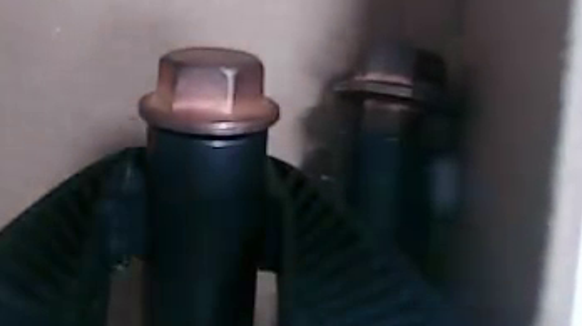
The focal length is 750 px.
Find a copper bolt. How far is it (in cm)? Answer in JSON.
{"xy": [209, 87], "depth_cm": 12.0}
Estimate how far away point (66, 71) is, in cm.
18.3
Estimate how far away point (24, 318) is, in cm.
9.0
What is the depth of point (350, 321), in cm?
9.1
